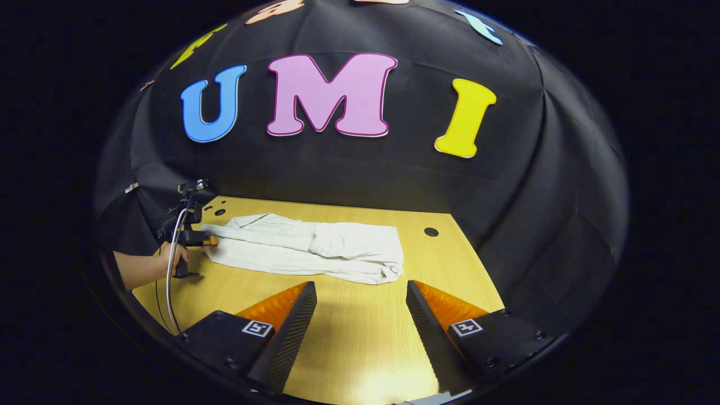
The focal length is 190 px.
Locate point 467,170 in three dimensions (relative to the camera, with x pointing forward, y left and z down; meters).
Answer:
(0.566, -0.391, -0.152)

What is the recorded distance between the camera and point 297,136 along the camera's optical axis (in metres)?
0.475

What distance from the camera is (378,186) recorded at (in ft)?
2.072

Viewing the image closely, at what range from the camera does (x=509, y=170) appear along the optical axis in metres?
0.536

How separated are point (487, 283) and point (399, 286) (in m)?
0.291

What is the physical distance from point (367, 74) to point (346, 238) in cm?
53.0

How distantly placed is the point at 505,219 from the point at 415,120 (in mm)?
614

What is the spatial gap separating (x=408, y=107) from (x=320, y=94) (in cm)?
24.5

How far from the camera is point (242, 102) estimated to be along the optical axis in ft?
1.188

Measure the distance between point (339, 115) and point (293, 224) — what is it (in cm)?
41.7

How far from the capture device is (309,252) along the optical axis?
0.475 metres

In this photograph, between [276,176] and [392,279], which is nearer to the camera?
[392,279]

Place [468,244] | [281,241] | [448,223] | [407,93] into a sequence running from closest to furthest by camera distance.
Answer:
[407,93]
[281,241]
[468,244]
[448,223]

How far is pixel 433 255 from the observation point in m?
0.523

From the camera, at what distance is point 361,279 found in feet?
1.371

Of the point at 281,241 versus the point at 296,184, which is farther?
the point at 296,184

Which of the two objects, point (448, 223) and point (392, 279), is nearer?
point (392, 279)

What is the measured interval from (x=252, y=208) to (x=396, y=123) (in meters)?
0.634

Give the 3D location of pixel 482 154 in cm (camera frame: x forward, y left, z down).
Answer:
(51.0, -43.7, -21.4)

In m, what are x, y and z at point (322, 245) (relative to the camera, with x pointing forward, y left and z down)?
(0.483, 0.108, 0.121)

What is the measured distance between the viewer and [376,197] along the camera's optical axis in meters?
0.674

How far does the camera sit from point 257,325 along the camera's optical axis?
0.064 meters

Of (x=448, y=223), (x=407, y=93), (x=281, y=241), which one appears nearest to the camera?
(x=407, y=93)
